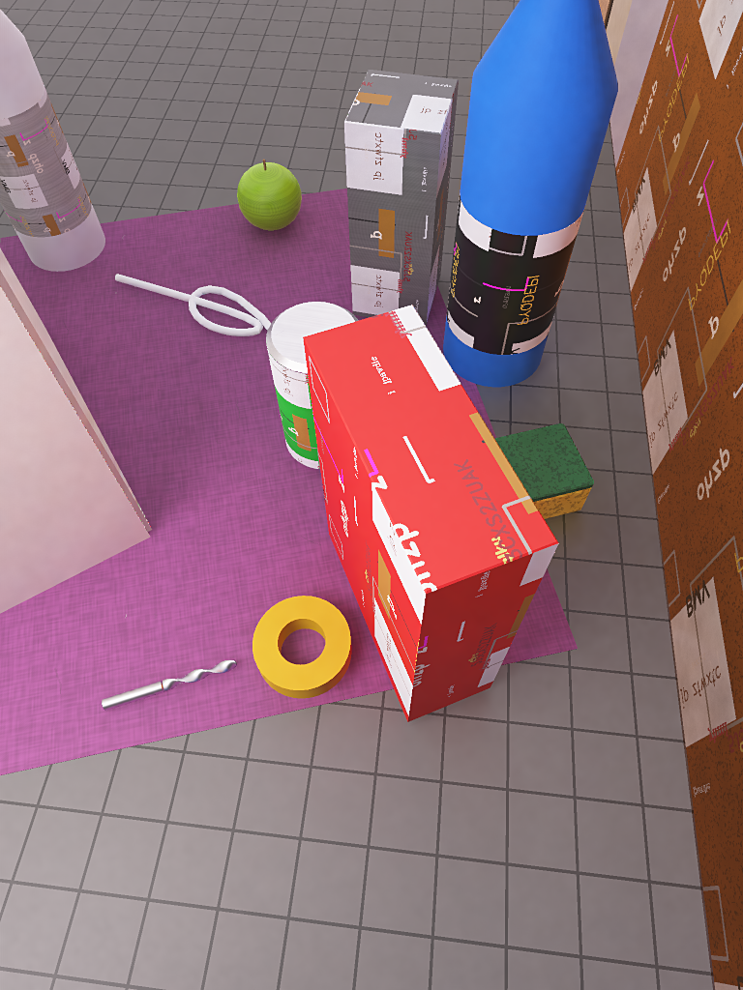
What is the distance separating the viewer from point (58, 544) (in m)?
0.472

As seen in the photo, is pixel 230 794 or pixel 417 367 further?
pixel 230 794

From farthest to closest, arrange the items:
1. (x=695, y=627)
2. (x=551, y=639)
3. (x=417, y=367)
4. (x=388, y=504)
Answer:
(x=695, y=627), (x=551, y=639), (x=417, y=367), (x=388, y=504)

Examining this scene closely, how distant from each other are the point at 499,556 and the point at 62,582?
0.359m

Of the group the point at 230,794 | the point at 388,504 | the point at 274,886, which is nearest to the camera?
the point at 388,504

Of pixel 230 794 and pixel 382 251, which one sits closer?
pixel 230 794

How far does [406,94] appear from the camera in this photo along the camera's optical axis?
0.504 m

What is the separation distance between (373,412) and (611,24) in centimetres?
168.7

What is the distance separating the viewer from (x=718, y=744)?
2.169ft

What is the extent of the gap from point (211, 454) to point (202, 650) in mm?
165

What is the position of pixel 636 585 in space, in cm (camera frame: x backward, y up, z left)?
(-49.9, -6.5, -19.1)

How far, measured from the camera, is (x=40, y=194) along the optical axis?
0.612m

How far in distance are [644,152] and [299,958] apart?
116.2 centimetres

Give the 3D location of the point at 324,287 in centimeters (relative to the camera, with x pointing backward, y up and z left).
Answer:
(-66.4, 19.9, 4.5)

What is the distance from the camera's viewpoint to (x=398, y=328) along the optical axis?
1.137 ft

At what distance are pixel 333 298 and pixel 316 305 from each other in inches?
7.30

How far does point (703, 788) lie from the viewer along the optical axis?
68.4cm

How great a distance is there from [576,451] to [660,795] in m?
0.236

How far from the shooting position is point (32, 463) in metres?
0.405

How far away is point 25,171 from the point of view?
591 mm

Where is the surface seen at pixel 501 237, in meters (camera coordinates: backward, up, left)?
(-0.470, 0.175, -0.088)

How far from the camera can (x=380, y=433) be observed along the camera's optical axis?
0.312 metres
